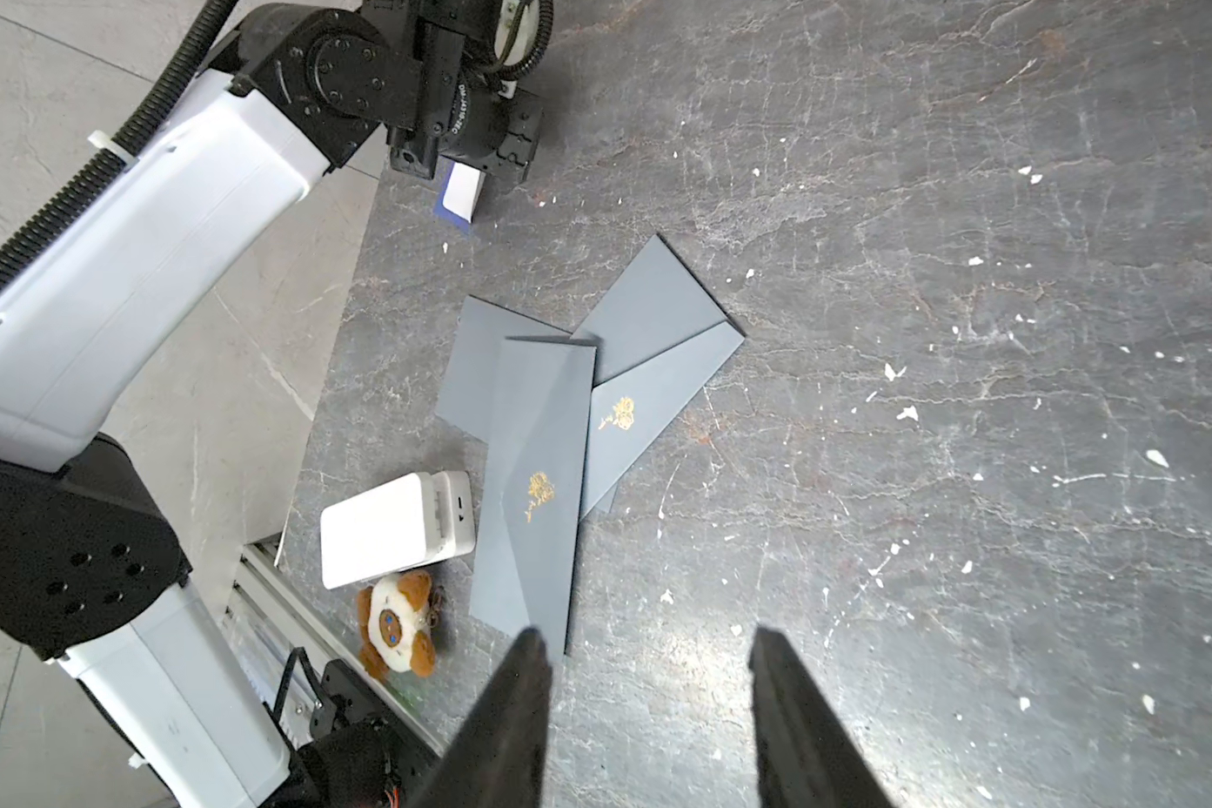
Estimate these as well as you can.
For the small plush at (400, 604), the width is 2.6 in.
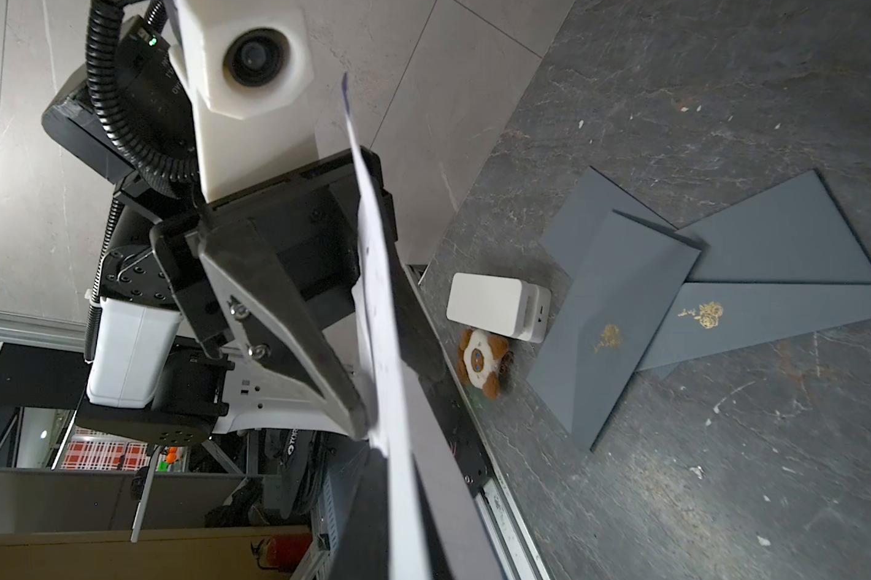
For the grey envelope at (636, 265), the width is 3.9 in.
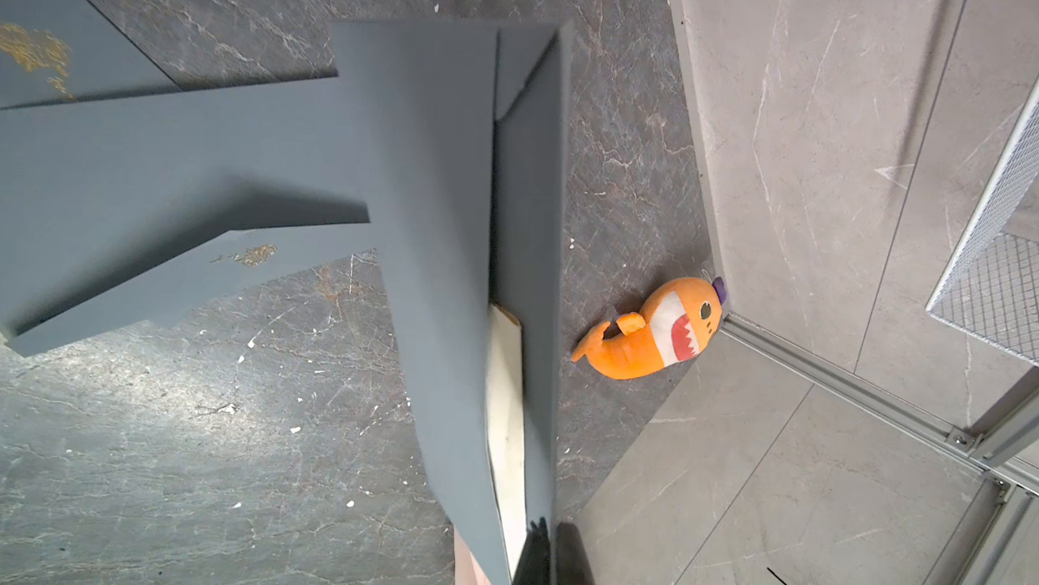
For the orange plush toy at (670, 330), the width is 3.3 in.
